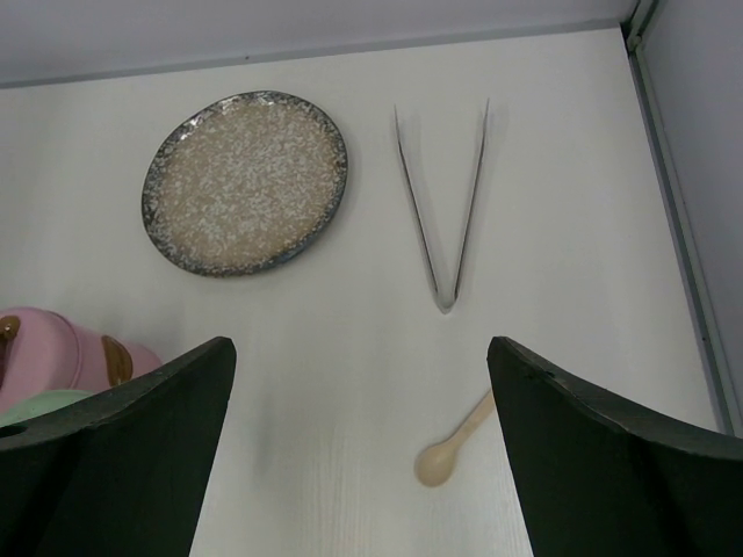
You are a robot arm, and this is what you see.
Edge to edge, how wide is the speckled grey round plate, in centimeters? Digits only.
27.4
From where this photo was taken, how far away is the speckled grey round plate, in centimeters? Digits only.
59.4
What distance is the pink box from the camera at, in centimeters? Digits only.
37.0
